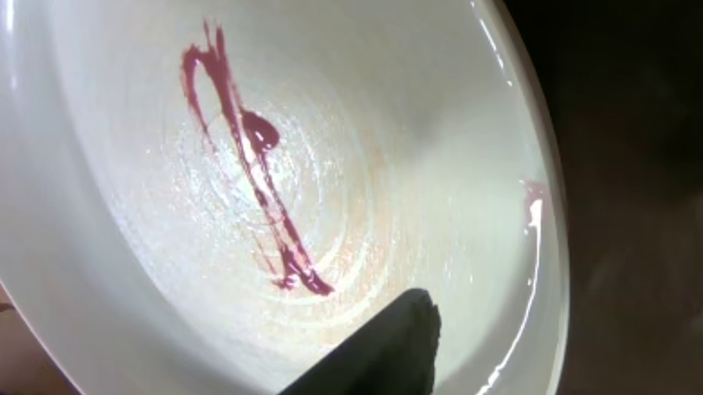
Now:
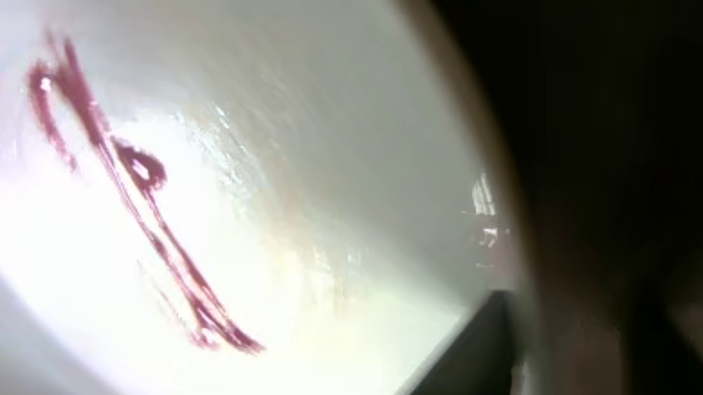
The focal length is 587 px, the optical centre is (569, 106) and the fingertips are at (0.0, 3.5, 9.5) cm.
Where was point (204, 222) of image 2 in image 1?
[304, 182]
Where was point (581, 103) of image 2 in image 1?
[630, 83]
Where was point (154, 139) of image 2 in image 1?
[275, 112]
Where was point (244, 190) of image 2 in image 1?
[340, 154]
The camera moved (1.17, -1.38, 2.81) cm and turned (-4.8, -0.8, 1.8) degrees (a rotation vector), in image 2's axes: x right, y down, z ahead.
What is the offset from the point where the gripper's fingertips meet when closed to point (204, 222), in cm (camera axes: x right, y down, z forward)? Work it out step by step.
Same point in image 1: (304, 182)
Lens distortion: small
Corrected for the turn = (304, 182) rotated by (4.8, 0.8, -1.8) degrees = (318, 140)
Disparity in x = 318 − 204 = 114 px
Pixels from centre = 318 − 569 = -251 px
Depth = (focal length × move right − pixels from centre × move ahead) / disparity = (587 × 1.17 − (-251) × 2.81) / 114 = (686.79 − (-705.31)) / 114 = 1392.1 / 114 = 12.2 cm
Right of the camera = (x − centre x) × depth / focal length = (204 − 569) × 12.2 / 587 = -7.6 cm
Down from the camera = (y − centre y) × depth / focal length = (222 − 106) × 12.2 / 587 = 2.4 cm
From the fingertips = (right, down, depth) − fingertips = (-7.6, 2.4, 12.2) − (0.0, 3.5, 9.5) = (-7.6, -1.1, 2.7) cm
Would the fingertips close on that exact spot? no
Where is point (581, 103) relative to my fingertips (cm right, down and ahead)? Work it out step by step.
Same point in image 1: (630, 83)
Lens distortion: small
Corrected for the turn = (630, 83) rotated by (4.8, 0.8, -1.8) degrees = (637, 31)
Disparity in y = 31 − 103 = -72 px
Pixels from centre = 31 − 106 = -75 px
Depth = (focal length × move down − pixels from centre × move ahead) / disparity = (587 × (-1.38) − (-75) × 2.81) / (-72) = (-810.06 − (-210.75)) / (-72) = -599.31 / (-72) = 8.3 cm
Right of the camera = (x − centre x) × depth / focal length = (581 − 569) × 8.3 / 587 = 0.2 cm
Down from the camera = (y − centre y) × depth / focal length = (103 − 106) × 8.3 / 587 = 0.0 cm
From the fingertips = (right, down, depth) − fingertips = (0.2, 0.0, 8.3) − (0.0, 3.5, 9.5) = (0.2, -3.5, -1.2) cm
Would the fingertips close on that exact spot? no
